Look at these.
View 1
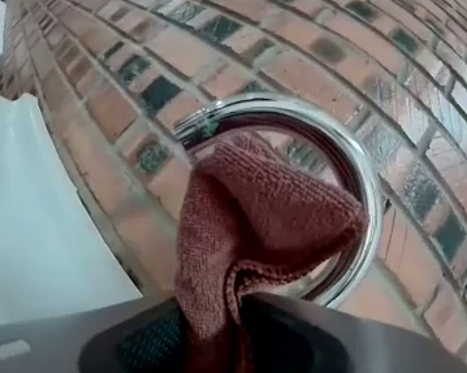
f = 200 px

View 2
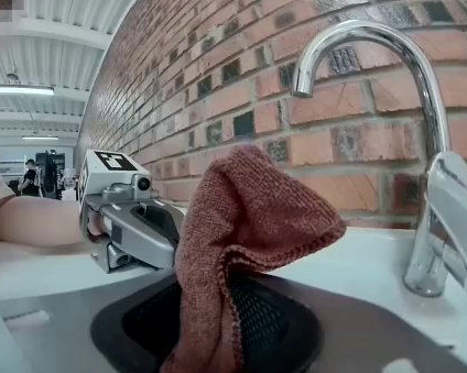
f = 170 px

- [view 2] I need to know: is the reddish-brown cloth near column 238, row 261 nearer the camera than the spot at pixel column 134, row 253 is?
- yes
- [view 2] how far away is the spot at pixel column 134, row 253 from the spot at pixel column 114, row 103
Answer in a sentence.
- The vector from the spot at pixel column 114, row 103 to the spot at pixel column 134, row 253 has a length of 114.2 cm.
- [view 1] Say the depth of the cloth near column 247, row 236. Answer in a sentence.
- The z-distance from the camera to the cloth near column 247, row 236 is 8.7 cm.
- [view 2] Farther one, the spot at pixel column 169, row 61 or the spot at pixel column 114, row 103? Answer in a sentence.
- Between the spot at pixel column 169, row 61 and the spot at pixel column 114, row 103, the greater distance from the camera belongs to the spot at pixel column 114, row 103.
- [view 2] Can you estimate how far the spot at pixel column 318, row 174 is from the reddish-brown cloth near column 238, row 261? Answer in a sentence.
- Measured point to point, the reddish-brown cloth near column 238, row 261 and the spot at pixel column 318, row 174 are 19.5 cm apart.
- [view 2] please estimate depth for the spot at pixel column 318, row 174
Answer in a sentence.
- The distance from the camera to the spot at pixel column 318, row 174 is 22.7 cm.
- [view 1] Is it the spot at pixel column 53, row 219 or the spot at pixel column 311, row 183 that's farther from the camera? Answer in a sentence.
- For the spot at pixel column 53, row 219 versus the spot at pixel column 311, row 183, the deeper object is the spot at pixel column 53, row 219.
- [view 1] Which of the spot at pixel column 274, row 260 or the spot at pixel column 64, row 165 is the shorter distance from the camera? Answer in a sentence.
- In the depth comparison of the spot at pixel column 274, row 260 and the spot at pixel column 64, row 165, the closer one is the spot at pixel column 274, row 260.
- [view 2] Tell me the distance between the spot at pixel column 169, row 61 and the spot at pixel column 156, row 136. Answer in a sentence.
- In the real scene, the spot at pixel column 169, row 61 and the spot at pixel column 156, row 136 are separated by 26.0 cm, point to point.
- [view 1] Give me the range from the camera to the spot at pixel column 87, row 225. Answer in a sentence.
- The spot at pixel column 87, row 225 has a depth from the camera of 20.0 cm.
